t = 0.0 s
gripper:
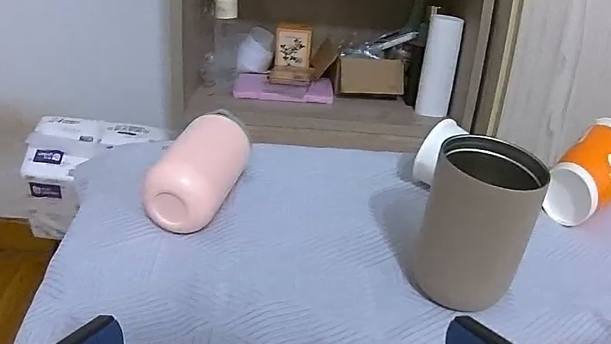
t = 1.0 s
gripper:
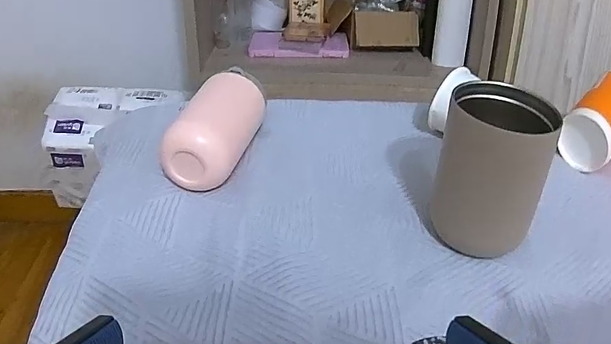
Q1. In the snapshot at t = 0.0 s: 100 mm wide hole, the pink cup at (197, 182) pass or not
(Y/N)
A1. Y

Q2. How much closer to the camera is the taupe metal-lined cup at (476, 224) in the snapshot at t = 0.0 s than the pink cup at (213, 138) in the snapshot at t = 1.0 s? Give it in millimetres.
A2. 76 mm

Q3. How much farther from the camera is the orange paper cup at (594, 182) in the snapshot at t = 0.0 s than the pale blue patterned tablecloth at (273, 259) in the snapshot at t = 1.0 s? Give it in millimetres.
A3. 70 mm

